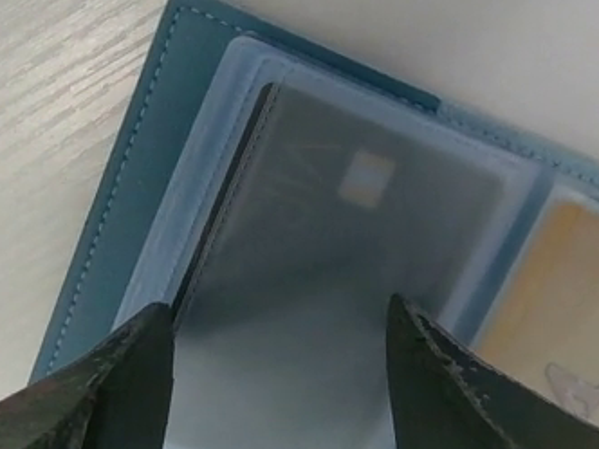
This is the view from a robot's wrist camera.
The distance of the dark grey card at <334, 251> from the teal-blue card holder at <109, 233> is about 1.9 inches.
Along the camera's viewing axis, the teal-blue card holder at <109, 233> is 6.0 inches out.
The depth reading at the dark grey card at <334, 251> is 5.9 inches.
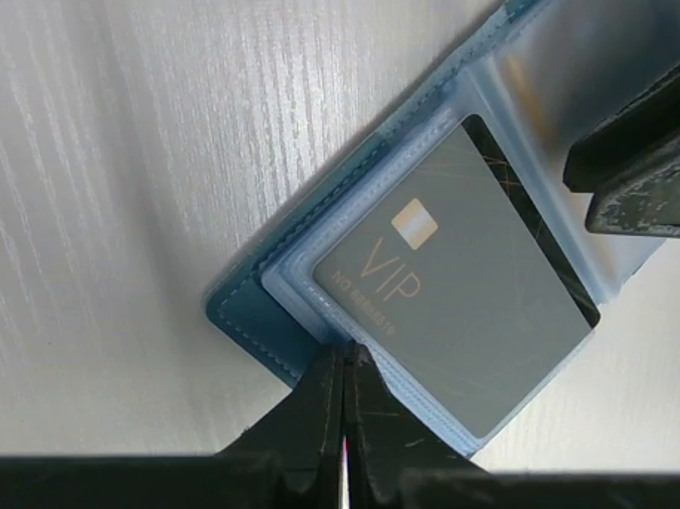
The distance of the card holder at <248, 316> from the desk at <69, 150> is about 2.1 inches.
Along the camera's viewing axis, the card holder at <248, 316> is 5.4 inches out.
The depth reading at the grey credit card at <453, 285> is 5.9 inches.
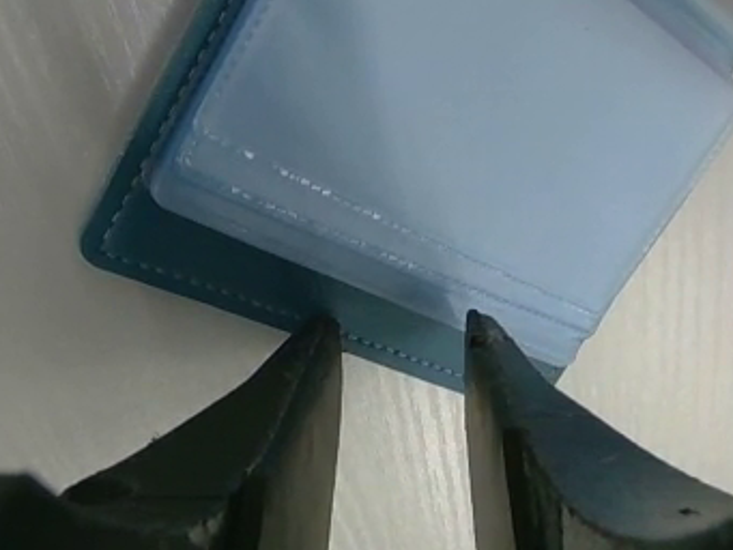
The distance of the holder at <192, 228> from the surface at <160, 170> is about 0.5 inches.
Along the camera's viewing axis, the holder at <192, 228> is 5.2 inches out.
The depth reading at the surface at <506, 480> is 3.3 inches.
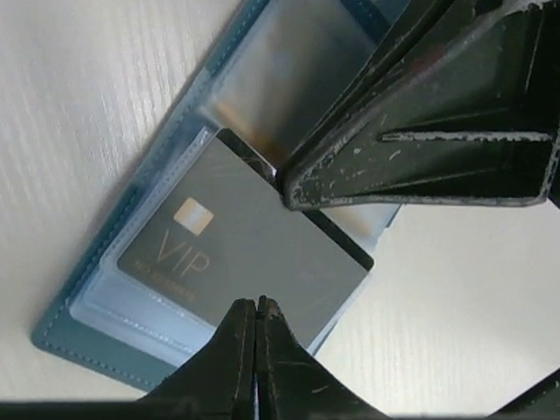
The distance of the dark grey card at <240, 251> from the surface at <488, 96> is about 3.6 inches.
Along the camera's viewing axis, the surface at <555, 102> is 6.0 inches out.
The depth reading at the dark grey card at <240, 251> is 7.2 inches.
